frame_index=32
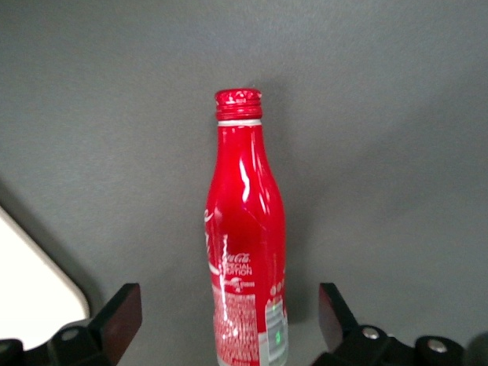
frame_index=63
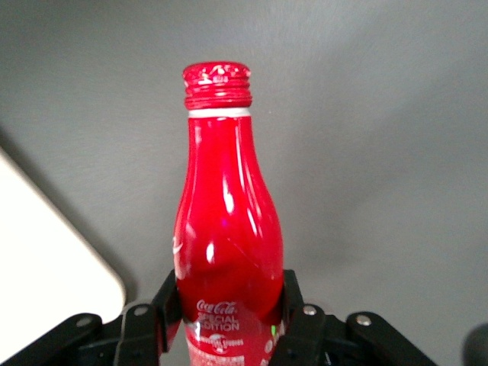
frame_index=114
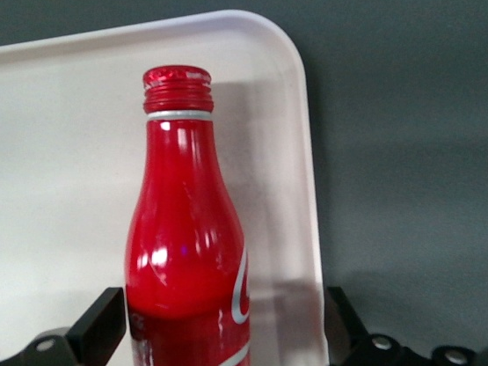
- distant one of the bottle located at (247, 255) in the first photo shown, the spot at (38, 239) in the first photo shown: The spot at (38, 239) in the first photo shown.
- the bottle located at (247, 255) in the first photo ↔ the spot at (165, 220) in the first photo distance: 84 mm.
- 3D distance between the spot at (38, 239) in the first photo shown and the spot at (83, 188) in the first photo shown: 57 mm.
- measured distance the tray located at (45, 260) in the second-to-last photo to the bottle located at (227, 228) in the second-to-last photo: 248 mm.
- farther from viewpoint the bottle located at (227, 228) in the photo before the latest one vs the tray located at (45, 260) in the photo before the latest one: The tray.
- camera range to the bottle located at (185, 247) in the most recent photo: 128 mm.
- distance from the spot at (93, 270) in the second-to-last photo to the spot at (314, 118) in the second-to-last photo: 244 mm.
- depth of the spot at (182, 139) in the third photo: 133 mm.
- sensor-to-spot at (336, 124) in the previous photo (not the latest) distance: 250 mm.
